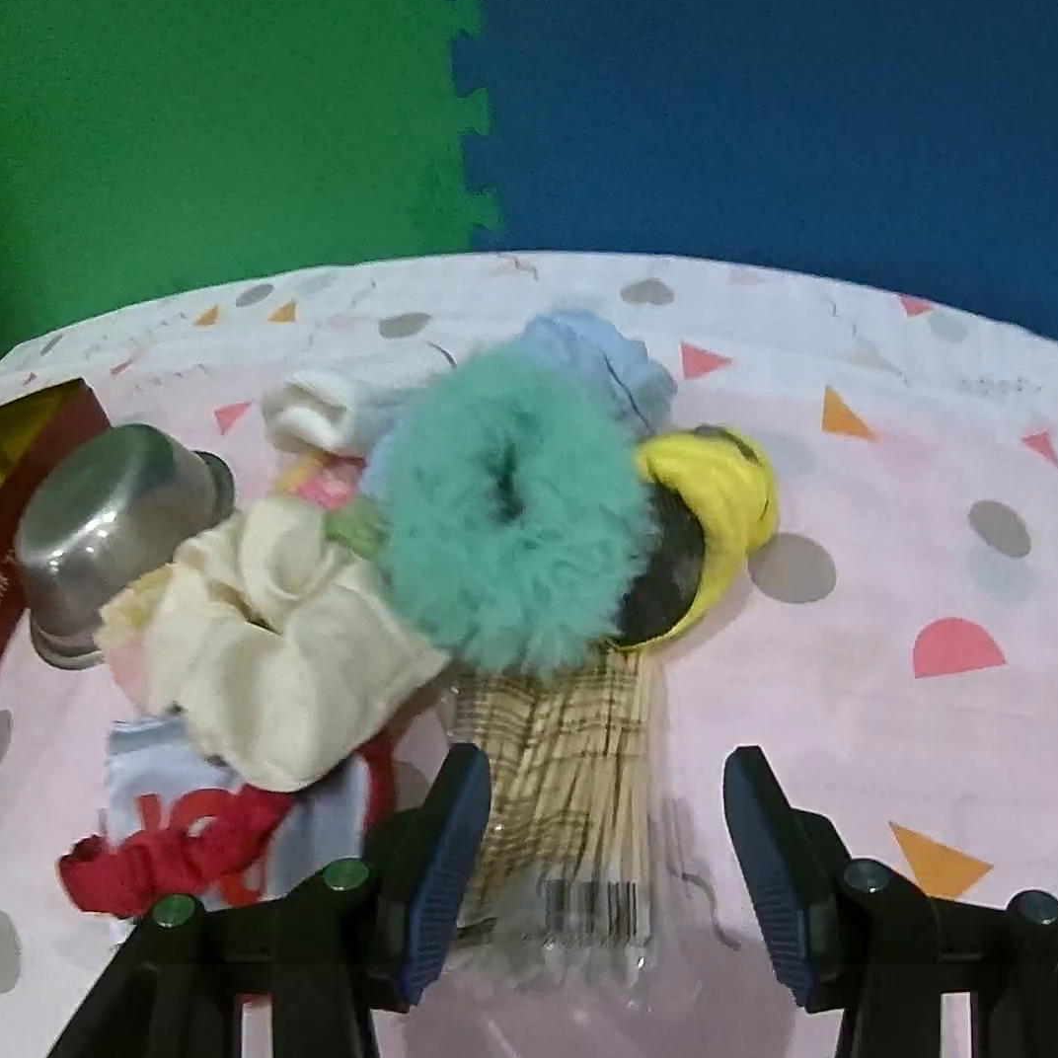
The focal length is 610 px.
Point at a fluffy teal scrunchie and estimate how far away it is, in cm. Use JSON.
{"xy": [518, 531], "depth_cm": 15.0}
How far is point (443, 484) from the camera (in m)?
0.151
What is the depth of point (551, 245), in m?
0.365
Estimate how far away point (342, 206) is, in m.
0.347
